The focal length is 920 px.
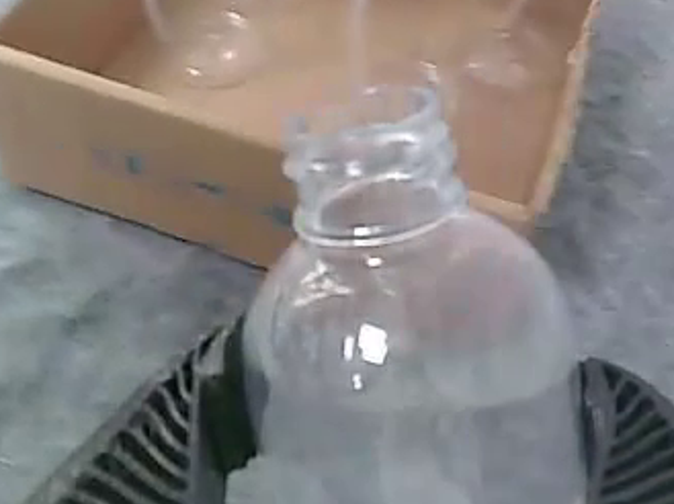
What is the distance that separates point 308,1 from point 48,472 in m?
0.195

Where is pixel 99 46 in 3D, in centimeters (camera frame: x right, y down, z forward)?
(-7.8, -6.8, 30.9)

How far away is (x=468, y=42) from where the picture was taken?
338 millimetres

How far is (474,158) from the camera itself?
0.302 meters

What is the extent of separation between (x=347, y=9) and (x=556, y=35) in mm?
80

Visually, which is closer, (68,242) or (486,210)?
(486,210)

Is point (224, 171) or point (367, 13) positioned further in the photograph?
point (367, 13)

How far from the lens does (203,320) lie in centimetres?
26.1

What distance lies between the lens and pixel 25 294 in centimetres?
26.6

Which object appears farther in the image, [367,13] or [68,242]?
[367,13]

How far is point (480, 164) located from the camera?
11.83 inches

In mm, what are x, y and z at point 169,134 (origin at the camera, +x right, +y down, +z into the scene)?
(-43, -31, 243)

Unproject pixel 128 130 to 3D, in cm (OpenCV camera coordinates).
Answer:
(-5.5, -3.2, 24.8)

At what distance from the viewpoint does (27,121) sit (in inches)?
10.31

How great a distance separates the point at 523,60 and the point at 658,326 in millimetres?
117

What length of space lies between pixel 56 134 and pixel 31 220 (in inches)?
1.33

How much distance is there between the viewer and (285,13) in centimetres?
34.4

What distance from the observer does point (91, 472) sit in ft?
0.328

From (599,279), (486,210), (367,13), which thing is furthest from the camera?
(367,13)

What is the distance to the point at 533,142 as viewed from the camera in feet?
1.006

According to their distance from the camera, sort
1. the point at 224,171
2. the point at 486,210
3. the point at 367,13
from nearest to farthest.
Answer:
the point at 486,210 < the point at 224,171 < the point at 367,13

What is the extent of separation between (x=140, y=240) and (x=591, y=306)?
13.4 cm

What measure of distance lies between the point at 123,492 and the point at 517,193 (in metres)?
0.215
